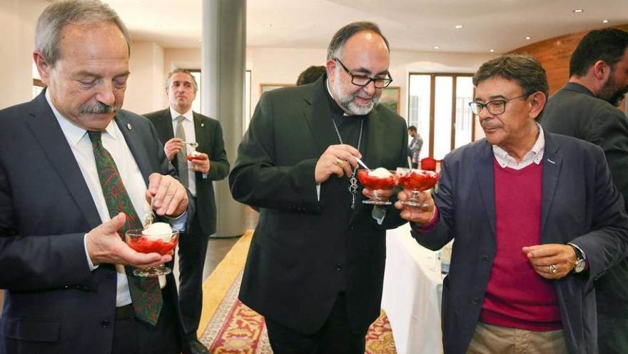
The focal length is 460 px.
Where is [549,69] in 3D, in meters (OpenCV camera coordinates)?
(6.21, -2.82, 12.21)

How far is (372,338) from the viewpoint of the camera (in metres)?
3.84

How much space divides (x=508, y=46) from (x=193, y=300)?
1276 centimetres

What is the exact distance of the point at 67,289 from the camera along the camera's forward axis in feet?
4.48

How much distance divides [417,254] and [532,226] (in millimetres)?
1184

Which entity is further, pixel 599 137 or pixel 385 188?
pixel 599 137

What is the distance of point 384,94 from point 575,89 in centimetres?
1212

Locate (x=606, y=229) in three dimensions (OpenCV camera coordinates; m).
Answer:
(1.16, 0.21, 1.83)

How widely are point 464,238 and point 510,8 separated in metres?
9.17

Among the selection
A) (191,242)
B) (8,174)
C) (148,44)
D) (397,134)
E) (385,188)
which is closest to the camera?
(8,174)

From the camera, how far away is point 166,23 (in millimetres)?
11188

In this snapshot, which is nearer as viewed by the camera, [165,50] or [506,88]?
[506,88]

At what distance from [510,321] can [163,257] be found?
1.32 metres

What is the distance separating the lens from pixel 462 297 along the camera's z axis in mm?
1829

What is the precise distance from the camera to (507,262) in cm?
179

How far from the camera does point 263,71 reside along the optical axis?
14.0 metres

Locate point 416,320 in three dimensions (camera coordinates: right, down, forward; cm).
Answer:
(59, 83, 267)

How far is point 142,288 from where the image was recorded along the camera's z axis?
149cm

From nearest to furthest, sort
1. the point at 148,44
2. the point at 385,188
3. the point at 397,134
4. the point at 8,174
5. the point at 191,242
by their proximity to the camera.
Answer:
the point at 8,174
the point at 385,188
the point at 397,134
the point at 191,242
the point at 148,44

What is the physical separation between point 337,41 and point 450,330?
4.16 feet

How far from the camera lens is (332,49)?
196 cm

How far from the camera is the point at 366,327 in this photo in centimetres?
196

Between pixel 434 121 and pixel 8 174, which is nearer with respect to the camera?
pixel 8 174
